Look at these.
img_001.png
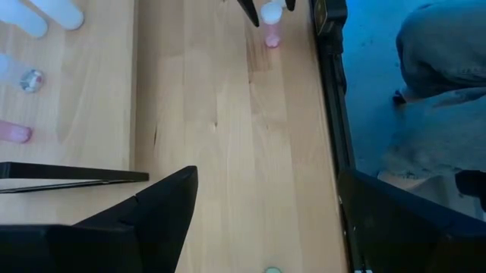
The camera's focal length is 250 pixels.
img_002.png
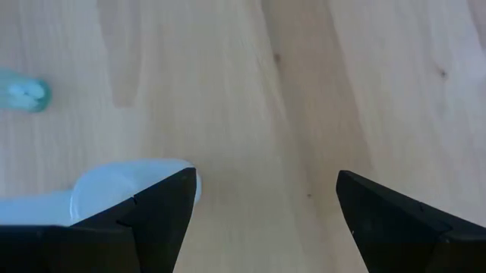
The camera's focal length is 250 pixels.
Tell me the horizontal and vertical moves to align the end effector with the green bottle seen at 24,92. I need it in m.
0.144 m to the left and 0.031 m up.
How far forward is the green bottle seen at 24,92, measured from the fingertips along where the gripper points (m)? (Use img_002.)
0.051 m.
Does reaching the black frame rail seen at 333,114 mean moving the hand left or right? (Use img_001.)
Right.
